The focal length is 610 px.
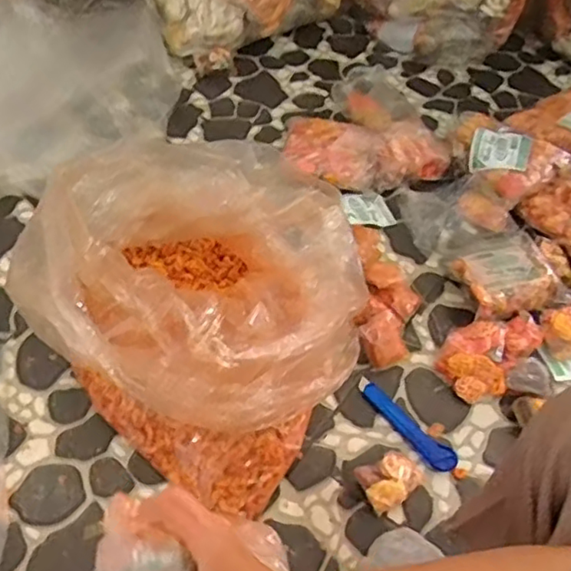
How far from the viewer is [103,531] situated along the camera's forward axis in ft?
1.270

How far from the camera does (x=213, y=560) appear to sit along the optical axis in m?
0.424

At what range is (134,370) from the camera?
595 mm

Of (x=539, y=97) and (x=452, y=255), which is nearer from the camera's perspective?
(x=452, y=255)

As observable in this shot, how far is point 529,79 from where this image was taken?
1195 millimetres

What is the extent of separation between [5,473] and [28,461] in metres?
0.029

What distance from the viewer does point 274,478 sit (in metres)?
0.685

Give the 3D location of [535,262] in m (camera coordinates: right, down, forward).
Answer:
(0.350, -0.033, 0.865)

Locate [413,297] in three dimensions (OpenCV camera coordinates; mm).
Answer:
(176, 16, 847)

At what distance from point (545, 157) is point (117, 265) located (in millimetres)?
673

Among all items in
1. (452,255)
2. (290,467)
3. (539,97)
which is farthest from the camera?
(539,97)

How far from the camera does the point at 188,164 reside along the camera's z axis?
2.382 ft

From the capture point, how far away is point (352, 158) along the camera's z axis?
98.2cm

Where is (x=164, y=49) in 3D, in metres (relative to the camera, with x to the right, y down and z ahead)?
(-0.216, -0.422, 1.103)

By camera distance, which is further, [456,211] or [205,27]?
[205,27]

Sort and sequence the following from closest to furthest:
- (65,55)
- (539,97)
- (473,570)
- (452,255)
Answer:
(473,570), (452,255), (65,55), (539,97)

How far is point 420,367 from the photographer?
814mm

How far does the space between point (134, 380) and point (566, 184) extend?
2.339ft

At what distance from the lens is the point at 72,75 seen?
1.032 meters

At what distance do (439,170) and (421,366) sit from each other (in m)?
0.358

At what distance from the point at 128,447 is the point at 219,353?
0.745 ft

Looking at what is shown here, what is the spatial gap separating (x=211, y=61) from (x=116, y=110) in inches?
8.96

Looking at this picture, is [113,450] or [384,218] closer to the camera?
[113,450]
